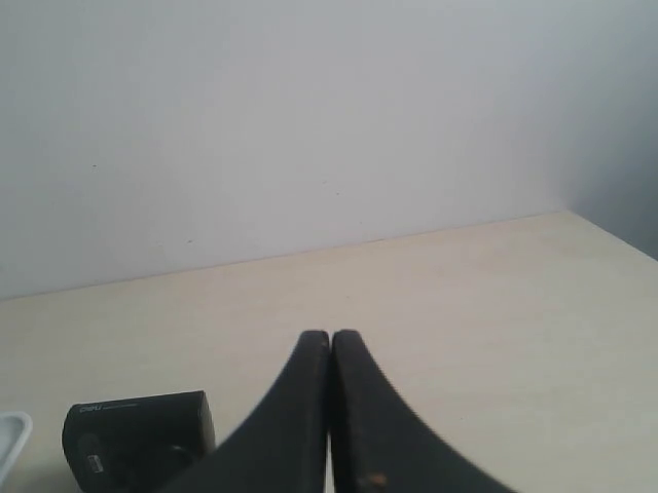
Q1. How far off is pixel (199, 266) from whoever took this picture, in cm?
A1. 68.6 cm

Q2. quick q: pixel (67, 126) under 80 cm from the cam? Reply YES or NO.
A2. YES

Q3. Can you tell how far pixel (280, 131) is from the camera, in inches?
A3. 24.3 in

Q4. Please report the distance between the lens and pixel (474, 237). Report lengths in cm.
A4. 67.6 cm

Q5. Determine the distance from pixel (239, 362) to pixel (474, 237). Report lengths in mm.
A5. 356 mm

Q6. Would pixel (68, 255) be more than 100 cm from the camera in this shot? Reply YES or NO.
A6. NO

